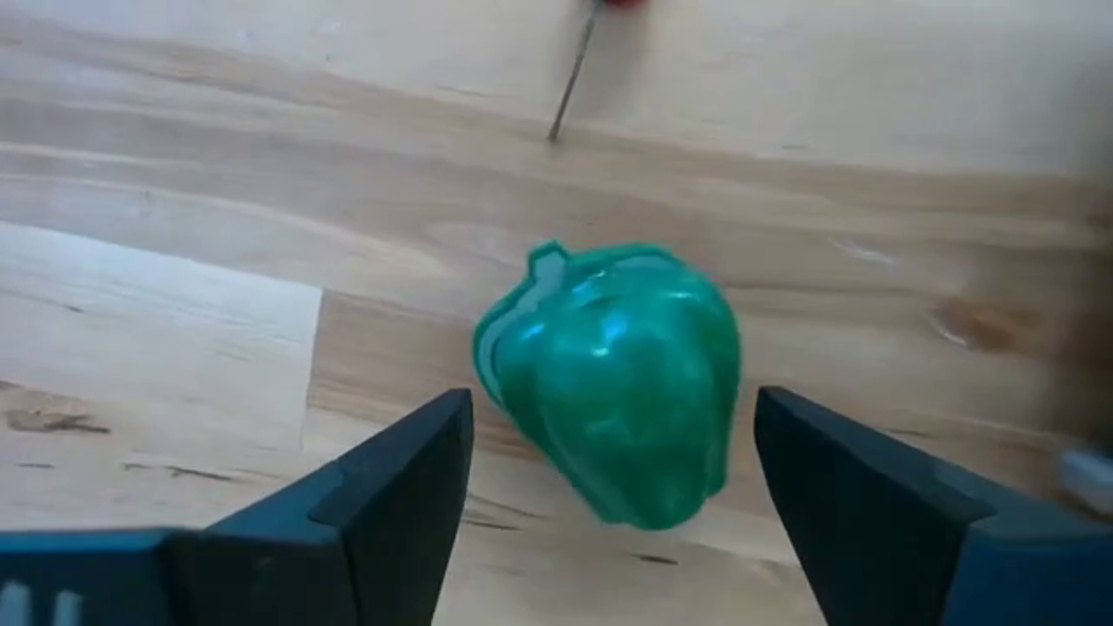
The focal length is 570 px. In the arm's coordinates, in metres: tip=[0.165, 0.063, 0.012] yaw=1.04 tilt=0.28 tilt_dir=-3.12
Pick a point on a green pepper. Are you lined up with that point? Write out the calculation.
Green pepper: at (613, 378)
Going straight down, the gripper lands at: (619, 413)
Gap right in the image ~ 0.000 m
Gap up in the image ~ 0.010 m
Image right, in the arm's axes = (cos(yaw), sin(yaw)) = (cos(1.04), sin(1.04)) = (0.506, 0.862)
Image up, in the arm's axes = (-sin(yaw), cos(yaw)) = (-0.862, 0.506)
Move = gap right * image right + gap up * image up = 0.000 * (0.506, 0.862) + 0.010 * (-0.862, 0.506) = (-0.009, 0.005) m
New position = tip + move = (0.165, 0.063) + (-0.009, 0.005) = (0.156, 0.068) m
Length of the move = sqrt((-0.009)**2 + 0.005**2) = 0.010 m
Lined up (within 0.02 m)? 0.010 < 0.02, so yes
